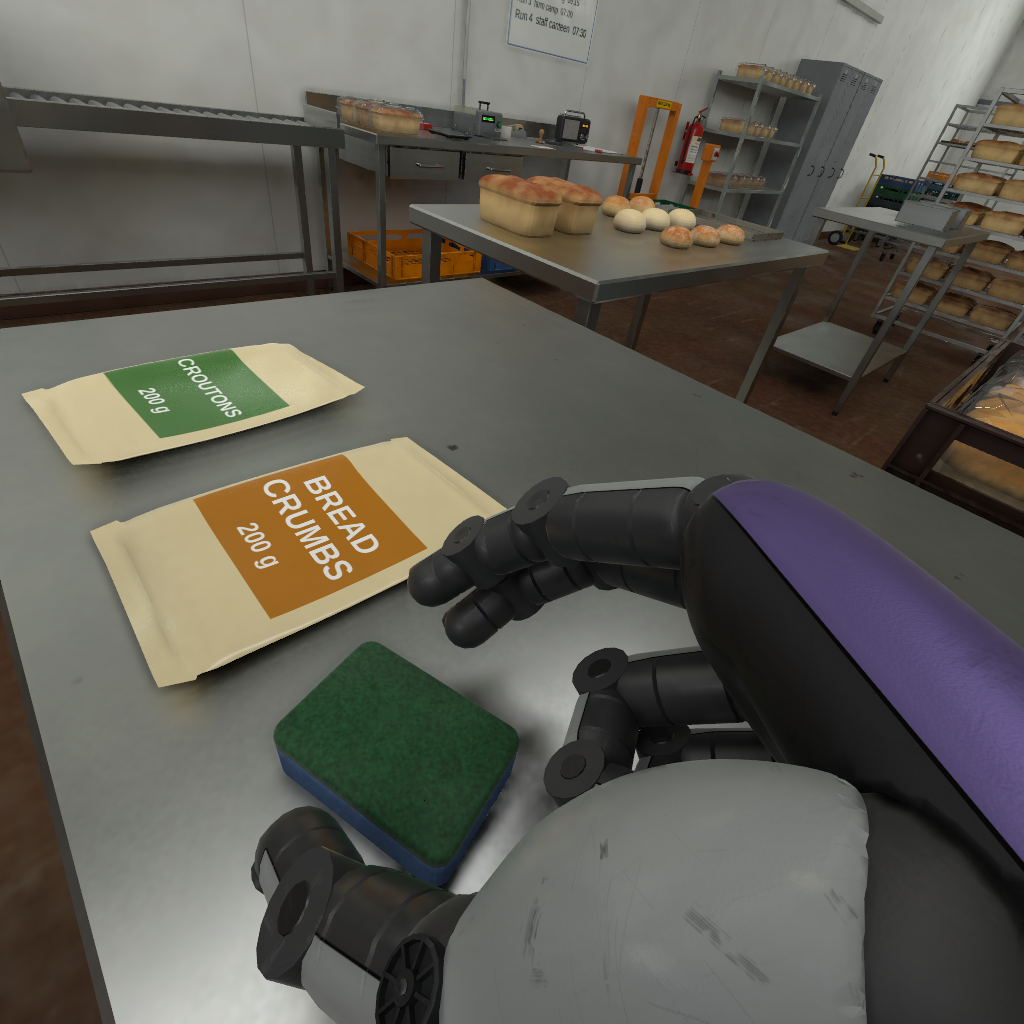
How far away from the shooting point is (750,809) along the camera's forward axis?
0.245ft

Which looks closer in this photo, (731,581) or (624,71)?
(731,581)

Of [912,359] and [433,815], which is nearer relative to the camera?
[433,815]

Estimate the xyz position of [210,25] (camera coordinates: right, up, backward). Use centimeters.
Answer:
(-135.8, 219.2, -233.5)

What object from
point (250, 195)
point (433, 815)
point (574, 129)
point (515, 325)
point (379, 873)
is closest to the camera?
point (379, 873)

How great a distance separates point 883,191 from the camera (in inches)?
314.55

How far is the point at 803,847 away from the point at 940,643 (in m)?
0.042

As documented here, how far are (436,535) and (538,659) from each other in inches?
4.52

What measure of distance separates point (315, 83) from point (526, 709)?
11.591ft

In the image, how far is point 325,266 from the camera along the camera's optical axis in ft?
10.680

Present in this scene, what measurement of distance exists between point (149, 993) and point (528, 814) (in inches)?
5.92

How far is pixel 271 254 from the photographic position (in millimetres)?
2802

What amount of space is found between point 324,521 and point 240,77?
3221mm

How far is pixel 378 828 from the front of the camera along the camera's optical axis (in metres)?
0.210

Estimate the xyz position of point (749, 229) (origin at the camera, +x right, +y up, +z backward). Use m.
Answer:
(0.756, 0.900, -1.650)

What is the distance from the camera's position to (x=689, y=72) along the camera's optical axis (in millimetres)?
4422

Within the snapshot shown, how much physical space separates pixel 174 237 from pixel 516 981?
344.8cm

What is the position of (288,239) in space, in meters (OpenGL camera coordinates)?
(-1.306, 1.593, -3.029)

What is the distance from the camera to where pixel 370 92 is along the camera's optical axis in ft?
9.521

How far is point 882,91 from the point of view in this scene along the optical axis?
22.676 feet

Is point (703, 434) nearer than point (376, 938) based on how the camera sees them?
No

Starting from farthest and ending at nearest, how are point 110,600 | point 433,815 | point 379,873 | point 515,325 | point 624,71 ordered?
point 624,71, point 515,325, point 110,600, point 433,815, point 379,873

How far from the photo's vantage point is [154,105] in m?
2.185
